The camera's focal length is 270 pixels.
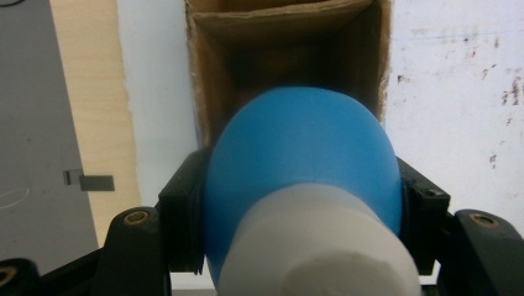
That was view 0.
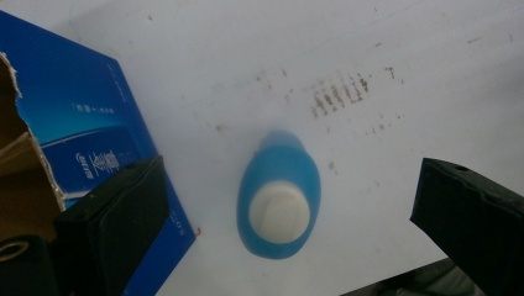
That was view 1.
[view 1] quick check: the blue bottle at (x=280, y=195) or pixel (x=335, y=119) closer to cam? The blue bottle at (x=280, y=195), I think.
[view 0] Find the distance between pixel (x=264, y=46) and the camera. Pixel (x=264, y=46) sits about 24.8 cm away.
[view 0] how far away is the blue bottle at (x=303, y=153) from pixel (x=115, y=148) Around 32.9 cm.
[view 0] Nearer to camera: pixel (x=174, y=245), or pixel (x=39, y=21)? I'd say pixel (x=174, y=245).
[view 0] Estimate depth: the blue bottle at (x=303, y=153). Roughly 7.2 cm.
